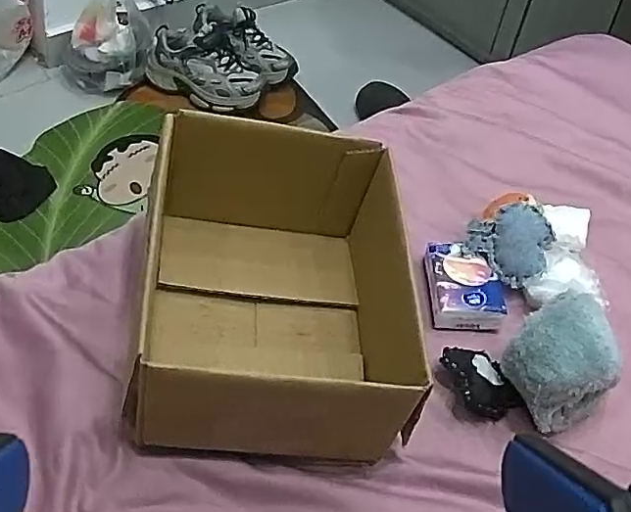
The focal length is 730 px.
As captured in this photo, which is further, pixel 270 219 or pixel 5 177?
pixel 5 177

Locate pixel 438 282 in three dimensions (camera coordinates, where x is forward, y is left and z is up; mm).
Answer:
(507, -86, -18)

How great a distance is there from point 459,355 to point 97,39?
1070mm

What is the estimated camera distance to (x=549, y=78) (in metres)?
0.742

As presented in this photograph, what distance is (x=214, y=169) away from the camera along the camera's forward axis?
489 millimetres

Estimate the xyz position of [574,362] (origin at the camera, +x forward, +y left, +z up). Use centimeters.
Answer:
(41.1, -15.4, -6.2)

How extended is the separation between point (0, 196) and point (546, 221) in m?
0.869

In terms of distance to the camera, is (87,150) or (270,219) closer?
(270,219)

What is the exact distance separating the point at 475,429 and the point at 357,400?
0.122 metres

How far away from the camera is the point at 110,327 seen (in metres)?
0.439

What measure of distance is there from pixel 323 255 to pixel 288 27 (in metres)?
1.213

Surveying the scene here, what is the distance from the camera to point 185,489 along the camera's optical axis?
386 mm

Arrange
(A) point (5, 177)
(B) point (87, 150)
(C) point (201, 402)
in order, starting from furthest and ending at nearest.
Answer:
(B) point (87, 150)
(A) point (5, 177)
(C) point (201, 402)

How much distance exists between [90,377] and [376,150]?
23.7 centimetres

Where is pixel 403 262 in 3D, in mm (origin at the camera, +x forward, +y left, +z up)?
(432, -52, -4)

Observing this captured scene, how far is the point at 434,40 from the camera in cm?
168.8

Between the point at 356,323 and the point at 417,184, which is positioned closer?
the point at 356,323

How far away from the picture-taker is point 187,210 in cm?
51.1

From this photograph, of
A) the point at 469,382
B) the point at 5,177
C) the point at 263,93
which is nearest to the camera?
the point at 469,382

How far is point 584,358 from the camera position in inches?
16.21

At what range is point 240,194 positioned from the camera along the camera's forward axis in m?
0.505

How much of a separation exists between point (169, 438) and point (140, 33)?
1.084m

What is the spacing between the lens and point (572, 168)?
0.638 m
